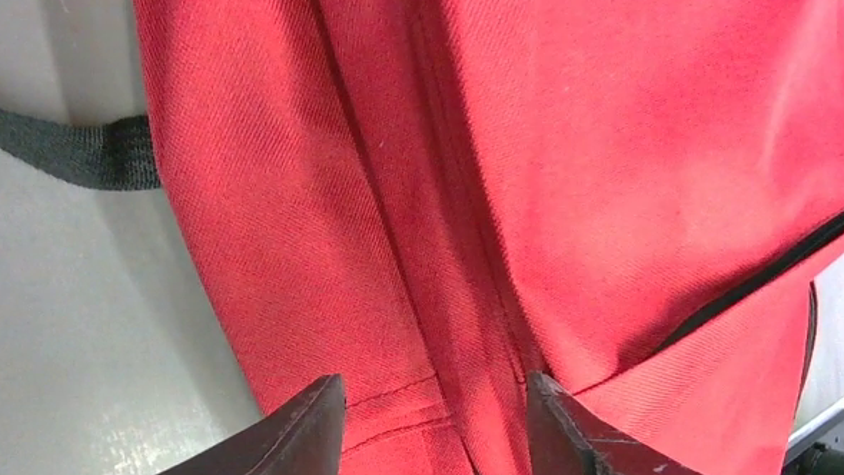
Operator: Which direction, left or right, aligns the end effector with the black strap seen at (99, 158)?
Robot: Should be left.
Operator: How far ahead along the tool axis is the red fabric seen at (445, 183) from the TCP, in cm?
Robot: About 6.7 centimeters, forward only.
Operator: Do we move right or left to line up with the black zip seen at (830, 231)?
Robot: Should be right.
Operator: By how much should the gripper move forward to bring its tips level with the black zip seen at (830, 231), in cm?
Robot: Something like 10.9 centimeters.
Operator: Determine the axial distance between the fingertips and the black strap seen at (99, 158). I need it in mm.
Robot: Estimated 77 millimeters.
